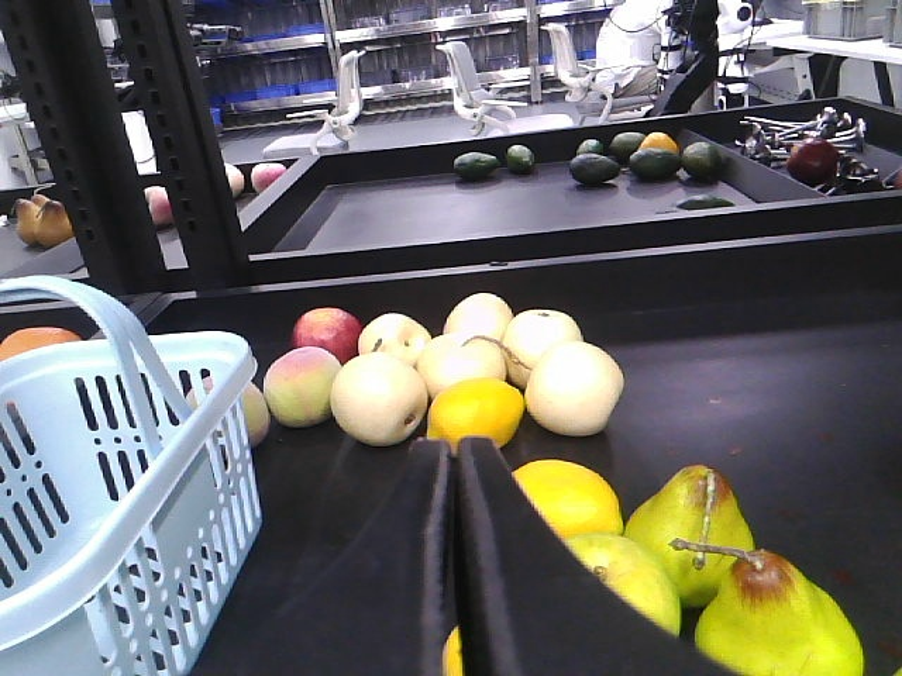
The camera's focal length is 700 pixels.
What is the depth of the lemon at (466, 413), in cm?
58.7
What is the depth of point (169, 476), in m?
0.363
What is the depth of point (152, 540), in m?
0.364
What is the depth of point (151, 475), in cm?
35.1
